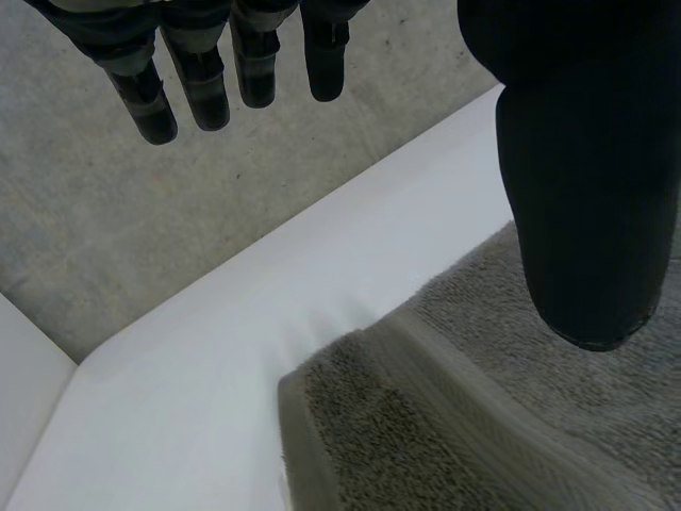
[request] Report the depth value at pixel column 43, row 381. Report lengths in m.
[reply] 0.522 m
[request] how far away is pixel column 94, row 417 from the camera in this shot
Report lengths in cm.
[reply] 44.5 cm
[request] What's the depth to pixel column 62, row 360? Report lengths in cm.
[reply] 58.4 cm
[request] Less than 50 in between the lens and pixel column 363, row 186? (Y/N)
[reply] Y
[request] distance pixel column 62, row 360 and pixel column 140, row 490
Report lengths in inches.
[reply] 13.7 in
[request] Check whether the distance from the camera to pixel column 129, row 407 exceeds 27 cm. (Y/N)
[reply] Y
